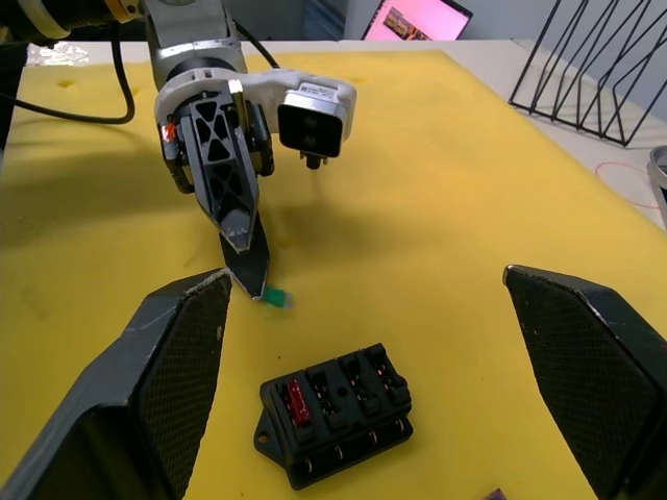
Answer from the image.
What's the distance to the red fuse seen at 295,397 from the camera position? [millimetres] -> 181 mm
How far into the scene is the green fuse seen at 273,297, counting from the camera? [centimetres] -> 25.3 cm
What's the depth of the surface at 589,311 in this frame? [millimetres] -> 72 mm
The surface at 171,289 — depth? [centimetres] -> 8.2 cm
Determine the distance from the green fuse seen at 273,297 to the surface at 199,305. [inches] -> 6.8 in
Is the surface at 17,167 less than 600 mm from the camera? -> yes
